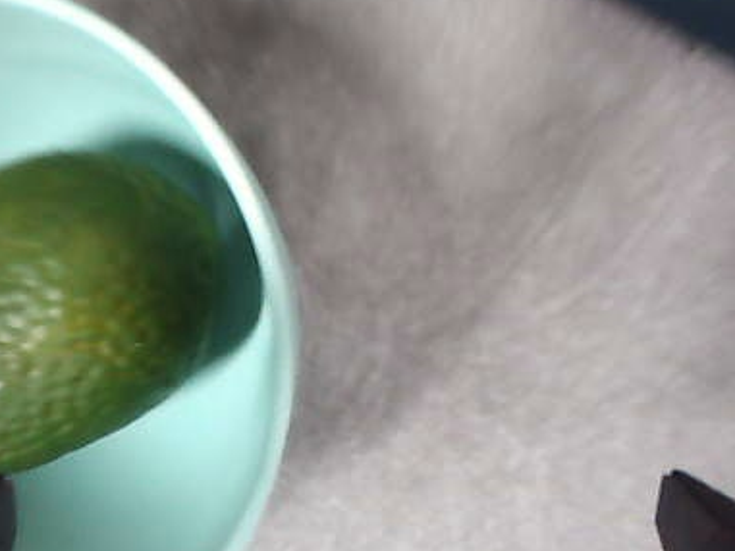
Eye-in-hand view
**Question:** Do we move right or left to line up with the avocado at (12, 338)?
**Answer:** left

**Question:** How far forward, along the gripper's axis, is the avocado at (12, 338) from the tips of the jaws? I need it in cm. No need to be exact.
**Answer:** 2cm

